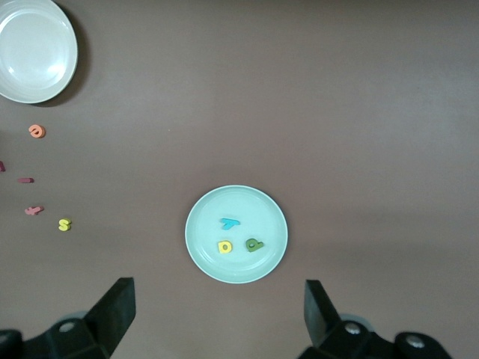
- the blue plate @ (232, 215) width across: 20 cm.
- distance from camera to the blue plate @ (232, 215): 58 cm.
